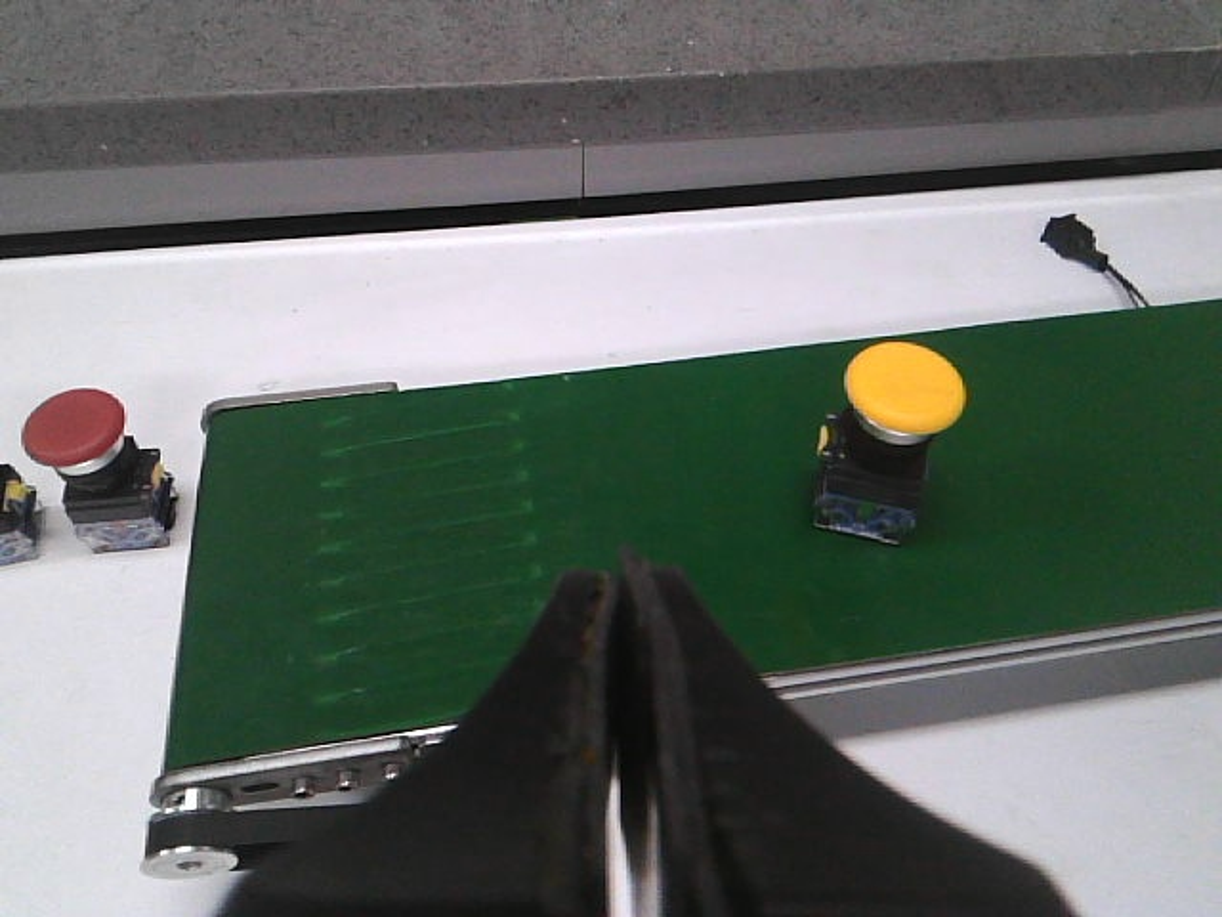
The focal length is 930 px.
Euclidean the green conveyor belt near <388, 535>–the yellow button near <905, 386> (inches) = 7.7
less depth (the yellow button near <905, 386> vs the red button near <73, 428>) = yellow button
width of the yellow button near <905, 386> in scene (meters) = 0.039
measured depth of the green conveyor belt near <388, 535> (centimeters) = 35.3
